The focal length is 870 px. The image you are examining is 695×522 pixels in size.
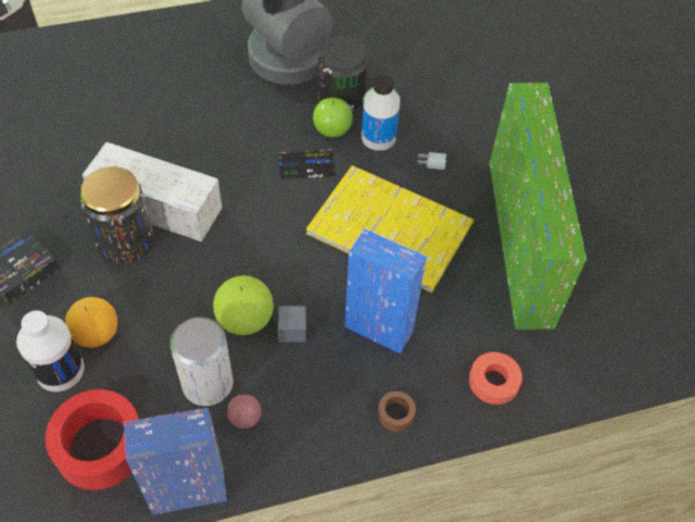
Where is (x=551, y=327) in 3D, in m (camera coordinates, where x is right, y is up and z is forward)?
(0.282, -0.092, 1.207)

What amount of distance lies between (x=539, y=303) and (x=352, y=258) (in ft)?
0.890

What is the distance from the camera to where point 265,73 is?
1.448 meters

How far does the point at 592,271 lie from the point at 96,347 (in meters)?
0.708

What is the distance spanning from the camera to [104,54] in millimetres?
1487

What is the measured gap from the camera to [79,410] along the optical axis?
1.079m

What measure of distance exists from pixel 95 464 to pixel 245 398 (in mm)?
195

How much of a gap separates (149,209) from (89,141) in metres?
0.204

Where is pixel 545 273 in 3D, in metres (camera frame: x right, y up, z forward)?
(0.248, -0.016, 1.091)

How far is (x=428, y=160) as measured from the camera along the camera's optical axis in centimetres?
135.2

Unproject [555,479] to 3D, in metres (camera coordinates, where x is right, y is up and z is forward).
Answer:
(0.427, -0.447, 1.791)

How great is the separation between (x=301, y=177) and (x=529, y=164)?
14.56 inches

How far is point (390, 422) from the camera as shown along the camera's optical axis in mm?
1105

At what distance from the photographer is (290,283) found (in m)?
1.240

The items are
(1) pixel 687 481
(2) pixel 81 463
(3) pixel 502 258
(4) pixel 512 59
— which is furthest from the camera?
(1) pixel 687 481

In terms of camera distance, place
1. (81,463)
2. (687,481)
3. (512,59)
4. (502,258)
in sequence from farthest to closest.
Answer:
(687,481), (512,59), (502,258), (81,463)

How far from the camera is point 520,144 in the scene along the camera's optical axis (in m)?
1.170

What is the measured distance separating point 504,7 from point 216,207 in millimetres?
681

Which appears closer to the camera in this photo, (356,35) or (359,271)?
(359,271)

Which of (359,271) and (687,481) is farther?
(687,481)

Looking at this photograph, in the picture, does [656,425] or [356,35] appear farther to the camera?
[656,425]

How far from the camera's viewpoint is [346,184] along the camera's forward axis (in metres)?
1.330

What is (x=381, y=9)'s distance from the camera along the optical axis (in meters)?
1.573
